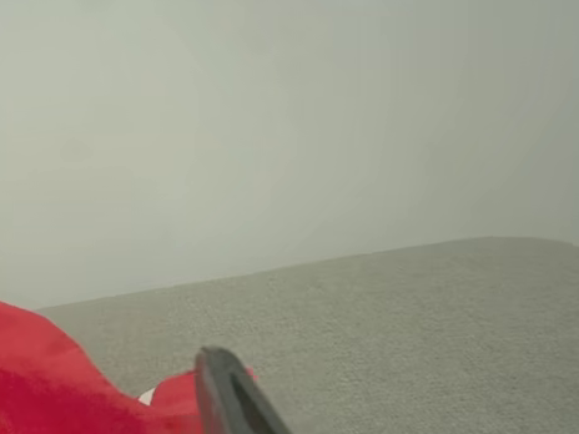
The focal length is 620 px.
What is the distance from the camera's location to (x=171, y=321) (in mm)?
405

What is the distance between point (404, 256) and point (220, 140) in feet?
0.694

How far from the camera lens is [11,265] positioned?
0.585 meters

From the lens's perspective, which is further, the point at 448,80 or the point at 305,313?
the point at 448,80

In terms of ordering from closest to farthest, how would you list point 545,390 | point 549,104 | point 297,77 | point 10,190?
point 545,390
point 10,190
point 297,77
point 549,104

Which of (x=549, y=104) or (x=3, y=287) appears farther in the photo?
(x=549, y=104)

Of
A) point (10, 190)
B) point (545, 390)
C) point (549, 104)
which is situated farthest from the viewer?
point (549, 104)

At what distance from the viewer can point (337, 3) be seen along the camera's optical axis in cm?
61.6

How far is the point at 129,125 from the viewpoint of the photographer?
0.589 m

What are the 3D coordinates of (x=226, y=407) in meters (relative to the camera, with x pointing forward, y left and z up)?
(0.090, 0.008, -0.028)

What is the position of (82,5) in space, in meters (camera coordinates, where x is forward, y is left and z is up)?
(0.555, 0.179, 0.188)

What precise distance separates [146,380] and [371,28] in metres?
0.420

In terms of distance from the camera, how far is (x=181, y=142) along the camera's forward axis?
0.607 m

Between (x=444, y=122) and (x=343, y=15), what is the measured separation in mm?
142

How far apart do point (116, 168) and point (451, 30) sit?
32.1 centimetres

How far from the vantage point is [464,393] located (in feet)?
1.041

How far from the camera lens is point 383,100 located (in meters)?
0.648

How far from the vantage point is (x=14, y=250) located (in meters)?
0.582

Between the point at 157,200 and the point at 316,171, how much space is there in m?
0.156

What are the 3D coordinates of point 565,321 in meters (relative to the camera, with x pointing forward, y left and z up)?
(0.392, -0.151, -0.062)

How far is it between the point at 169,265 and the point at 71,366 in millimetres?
412

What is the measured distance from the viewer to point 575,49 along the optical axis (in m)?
0.682

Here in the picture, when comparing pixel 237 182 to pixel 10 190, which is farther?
pixel 237 182
